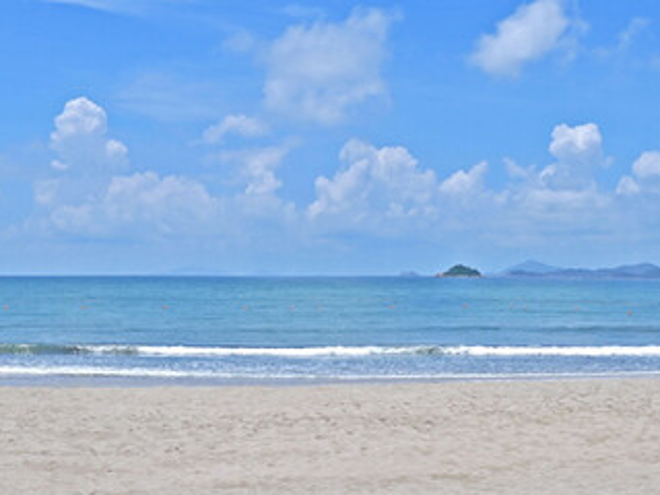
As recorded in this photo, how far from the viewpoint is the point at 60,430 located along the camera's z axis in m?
14.5

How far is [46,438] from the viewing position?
13968 millimetres

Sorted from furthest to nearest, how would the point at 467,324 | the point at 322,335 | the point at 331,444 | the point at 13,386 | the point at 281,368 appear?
the point at 467,324
the point at 322,335
the point at 281,368
the point at 13,386
the point at 331,444

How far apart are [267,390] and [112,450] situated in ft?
17.7

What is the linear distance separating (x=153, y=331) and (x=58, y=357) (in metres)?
15.3

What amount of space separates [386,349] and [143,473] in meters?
20.5

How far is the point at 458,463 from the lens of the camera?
38.7ft

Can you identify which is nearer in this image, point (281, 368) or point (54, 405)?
point (54, 405)

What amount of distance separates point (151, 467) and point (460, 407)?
5209 mm

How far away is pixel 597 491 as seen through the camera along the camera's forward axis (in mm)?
10062

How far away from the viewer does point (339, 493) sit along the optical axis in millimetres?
10399

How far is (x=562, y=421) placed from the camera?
1427cm

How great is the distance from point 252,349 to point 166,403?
16.9 m

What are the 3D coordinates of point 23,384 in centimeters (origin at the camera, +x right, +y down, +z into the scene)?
(-553, 253, 2189)

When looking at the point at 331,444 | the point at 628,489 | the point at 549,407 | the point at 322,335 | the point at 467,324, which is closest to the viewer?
the point at 628,489

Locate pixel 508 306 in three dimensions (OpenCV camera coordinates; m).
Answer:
(12.29, 4.06, 76.39)

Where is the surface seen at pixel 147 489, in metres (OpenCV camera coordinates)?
(-1.67, 2.28, 10.97)

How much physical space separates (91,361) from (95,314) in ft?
112

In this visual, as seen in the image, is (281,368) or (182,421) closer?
(182,421)

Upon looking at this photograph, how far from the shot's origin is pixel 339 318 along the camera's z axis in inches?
2197

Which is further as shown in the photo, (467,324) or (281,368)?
(467,324)

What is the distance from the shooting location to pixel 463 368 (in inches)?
1011

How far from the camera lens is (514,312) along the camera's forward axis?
2580 inches
